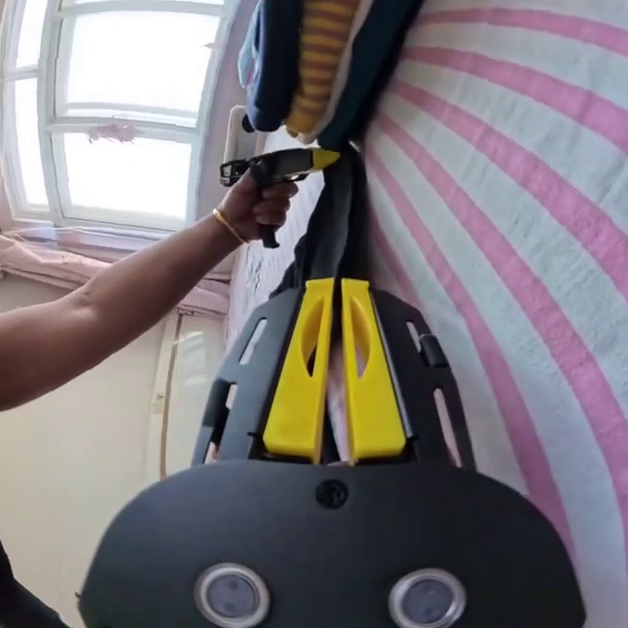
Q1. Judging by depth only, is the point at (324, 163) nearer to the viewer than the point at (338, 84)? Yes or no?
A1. No

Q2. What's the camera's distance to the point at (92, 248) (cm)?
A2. Approximately 153.5 cm

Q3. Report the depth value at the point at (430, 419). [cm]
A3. Approximately 6.4 cm

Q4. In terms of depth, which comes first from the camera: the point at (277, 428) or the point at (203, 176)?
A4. The point at (277, 428)

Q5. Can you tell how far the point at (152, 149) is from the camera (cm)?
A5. Approximately 129.7 cm

